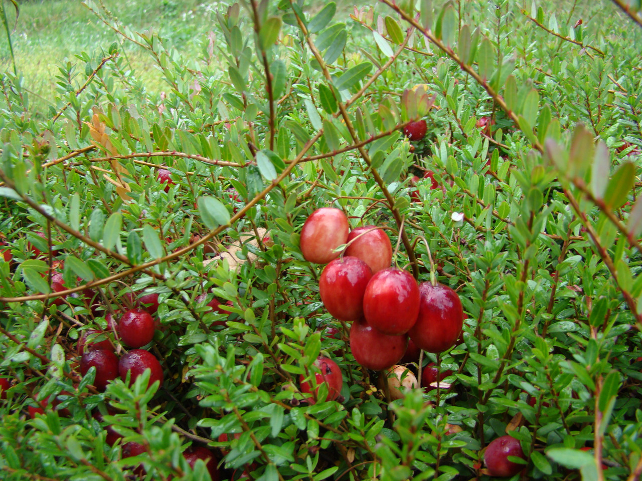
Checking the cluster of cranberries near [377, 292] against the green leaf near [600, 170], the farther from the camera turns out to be the cluster of cranberries.
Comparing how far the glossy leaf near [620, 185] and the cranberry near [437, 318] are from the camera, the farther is the cranberry.
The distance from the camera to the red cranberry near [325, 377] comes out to 0.16 metres.
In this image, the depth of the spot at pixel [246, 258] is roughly 0.18 metres.
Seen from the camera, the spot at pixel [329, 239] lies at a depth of 0.16 metres.
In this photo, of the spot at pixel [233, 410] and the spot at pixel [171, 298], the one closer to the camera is the spot at pixel [233, 410].
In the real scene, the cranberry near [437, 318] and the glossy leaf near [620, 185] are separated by 0.06 metres, point to point.
